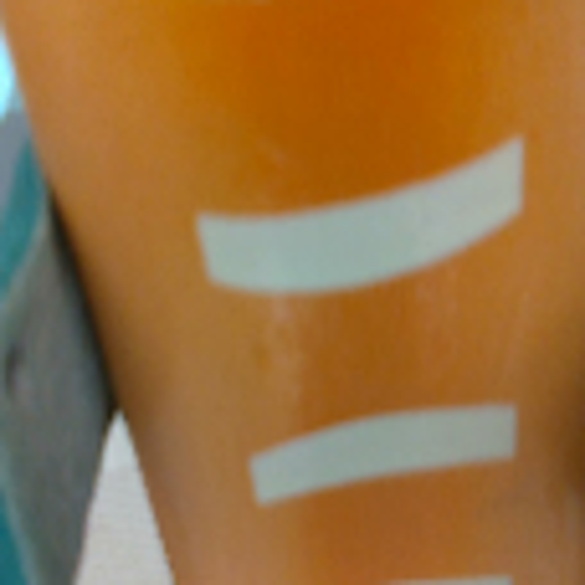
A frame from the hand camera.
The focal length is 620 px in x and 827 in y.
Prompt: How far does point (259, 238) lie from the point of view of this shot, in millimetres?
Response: 50 millimetres

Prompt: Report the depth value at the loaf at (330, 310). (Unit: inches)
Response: 2.1 inches

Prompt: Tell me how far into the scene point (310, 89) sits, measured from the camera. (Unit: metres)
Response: 0.044 metres

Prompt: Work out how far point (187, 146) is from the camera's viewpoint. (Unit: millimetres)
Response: 47 millimetres

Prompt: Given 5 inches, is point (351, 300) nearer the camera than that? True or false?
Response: True

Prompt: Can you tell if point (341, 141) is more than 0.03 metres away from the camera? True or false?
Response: True

